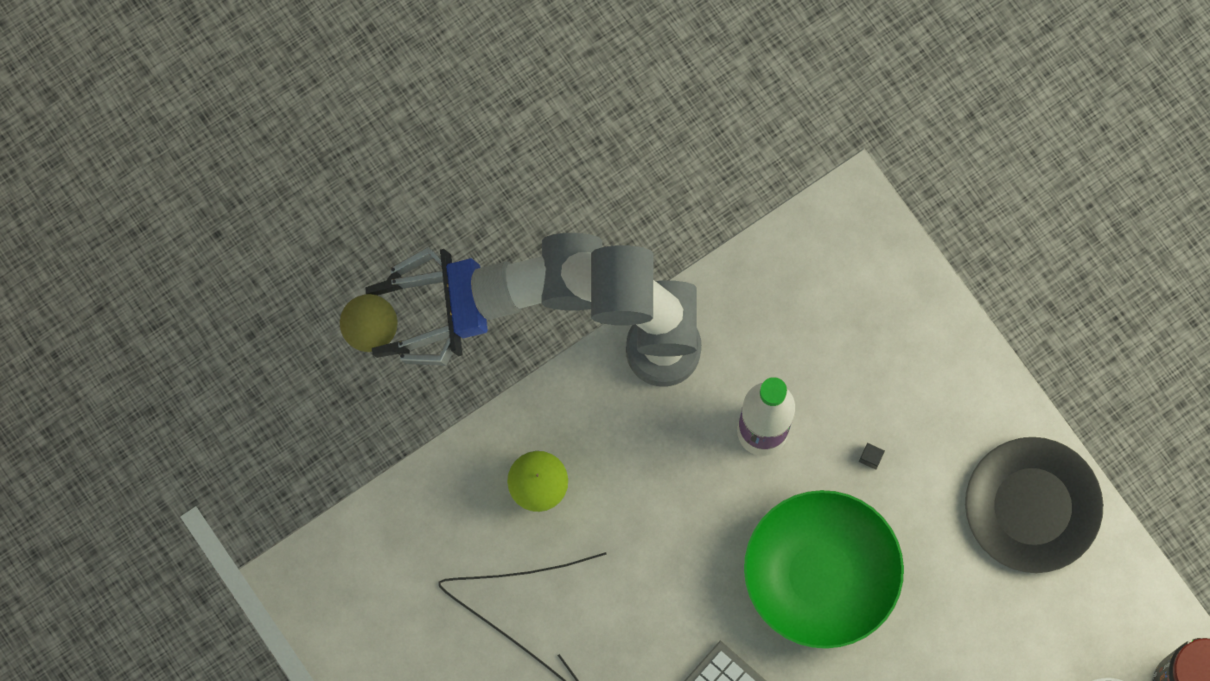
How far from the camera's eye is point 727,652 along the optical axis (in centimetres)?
389.9

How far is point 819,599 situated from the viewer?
392.4 cm

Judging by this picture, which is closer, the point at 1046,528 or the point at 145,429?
the point at 1046,528

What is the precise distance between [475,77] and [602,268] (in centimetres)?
135.0

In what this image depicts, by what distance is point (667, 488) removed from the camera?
3956mm

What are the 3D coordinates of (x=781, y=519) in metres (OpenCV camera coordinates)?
(0.207, 0.210, 3.924)

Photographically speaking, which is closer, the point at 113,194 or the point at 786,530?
the point at 786,530

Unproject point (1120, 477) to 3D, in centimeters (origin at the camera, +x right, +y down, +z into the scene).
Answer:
(74.4, 19.8, 482.9)

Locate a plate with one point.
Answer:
[1034, 505]

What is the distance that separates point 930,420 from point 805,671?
1.103 ft

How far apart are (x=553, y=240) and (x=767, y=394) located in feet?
0.970

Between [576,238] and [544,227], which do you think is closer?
[576,238]

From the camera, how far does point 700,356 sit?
399.2 cm

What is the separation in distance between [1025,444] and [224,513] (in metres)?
1.352

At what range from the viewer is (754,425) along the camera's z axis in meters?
3.828

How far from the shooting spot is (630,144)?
16.192 ft

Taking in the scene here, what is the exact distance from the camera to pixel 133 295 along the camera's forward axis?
4.878 metres

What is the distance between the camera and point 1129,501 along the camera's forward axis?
4.821 meters
